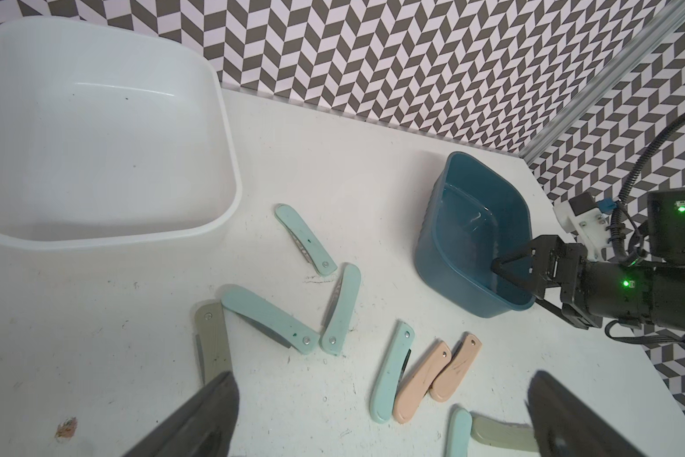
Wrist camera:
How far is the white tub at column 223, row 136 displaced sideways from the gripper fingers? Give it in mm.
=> left by 152
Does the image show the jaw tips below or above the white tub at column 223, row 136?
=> below
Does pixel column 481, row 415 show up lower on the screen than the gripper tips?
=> yes
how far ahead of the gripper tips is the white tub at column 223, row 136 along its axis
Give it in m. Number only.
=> 0.242
